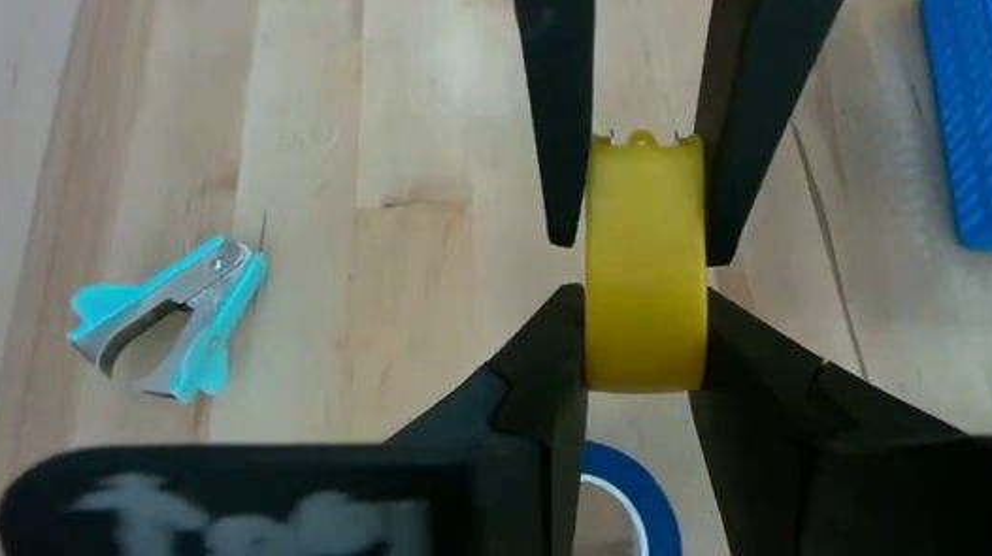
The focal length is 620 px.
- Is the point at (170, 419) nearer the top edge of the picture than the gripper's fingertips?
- No.
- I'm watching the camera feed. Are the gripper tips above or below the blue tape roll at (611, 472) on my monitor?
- In the picture, the gripper tips are above the blue tape roll at (611, 472).
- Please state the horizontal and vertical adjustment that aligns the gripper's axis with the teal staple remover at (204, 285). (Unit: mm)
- Go 140 millimetres to the left and 39 millimetres down.
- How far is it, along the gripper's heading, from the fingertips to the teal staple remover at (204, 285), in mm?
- 88 millimetres more.
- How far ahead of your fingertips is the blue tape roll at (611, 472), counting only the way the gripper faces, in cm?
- 4.4 centimetres.
